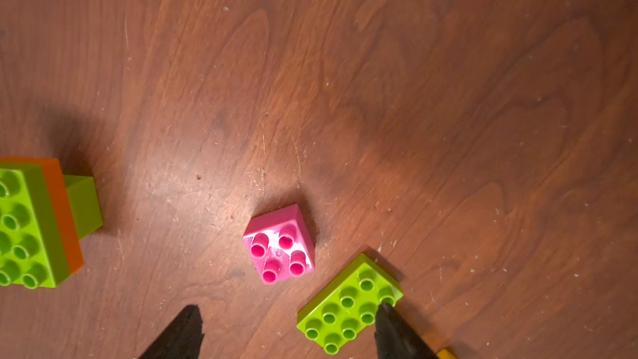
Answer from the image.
The side of the image the lime green lego brick at (80, 184) must move toward to reach the pink brick at (277, 240) is the right.
If the lime green lego brick at (80, 184) were picked up and set down at the long lime green brick at (340, 311), it would have traveled across the image to the right.
Along the image's vertical axis, the long lime green brick at (340, 311) is displaced from the pink brick at (277, 240) in this direction: down.
